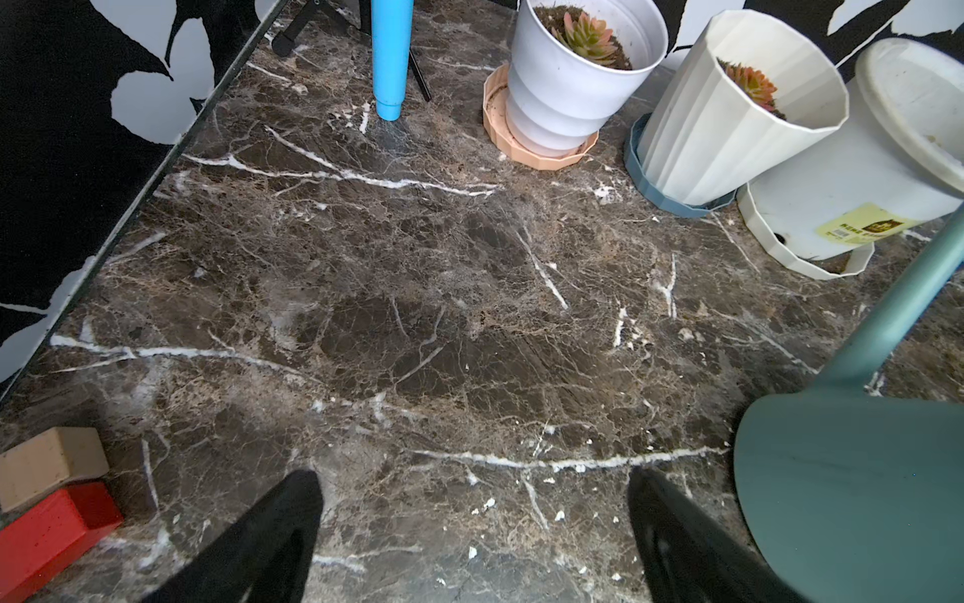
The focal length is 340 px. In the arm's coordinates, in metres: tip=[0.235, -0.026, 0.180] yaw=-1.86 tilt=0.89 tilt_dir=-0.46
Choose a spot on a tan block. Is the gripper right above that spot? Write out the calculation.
Tan block: pixel (72, 466)
Spot straight below the gripper: (429, 461)
Offset right in the picture: about -0.205 m
Offset up in the picture: about 0.002 m
Picture right, in the arm's axes = (cos(yaw), sin(yaw)) = (cos(-1.86), sin(-1.86)) = (-0.285, -0.958)
Picture up, in the arm's axes = (-sin(yaw), cos(yaw)) = (0.958, -0.285)
Move = offset right * picture right + offset up * picture up = -0.205 * (-0.285, -0.958) + 0.002 * (0.958, -0.285) = (0.060, 0.196) m
Goal = tip + move = (0.235, -0.026) + (0.060, 0.196) = (0.295, 0.170) m
Length of the move = sqrt(0.060^2 + 0.196^2) = 0.205 m
Lined up (within 0.02 m)? 0.205 >= 0.02, so no
